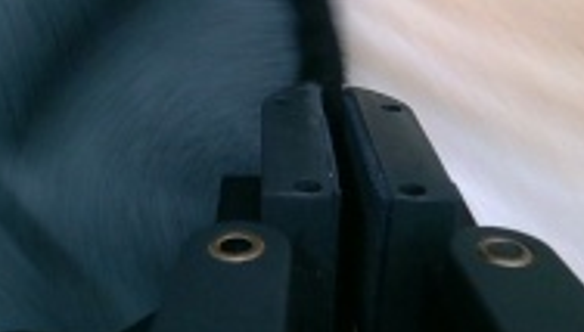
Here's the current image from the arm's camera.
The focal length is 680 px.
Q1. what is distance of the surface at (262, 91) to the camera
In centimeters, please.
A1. 11.1 centimeters

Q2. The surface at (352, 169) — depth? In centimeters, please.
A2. 9.0 centimeters

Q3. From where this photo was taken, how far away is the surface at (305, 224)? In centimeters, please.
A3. 7.8 centimeters

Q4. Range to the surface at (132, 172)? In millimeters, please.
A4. 104 millimeters

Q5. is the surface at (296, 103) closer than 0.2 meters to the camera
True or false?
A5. true

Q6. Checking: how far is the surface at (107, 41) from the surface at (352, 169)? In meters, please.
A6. 0.057 meters

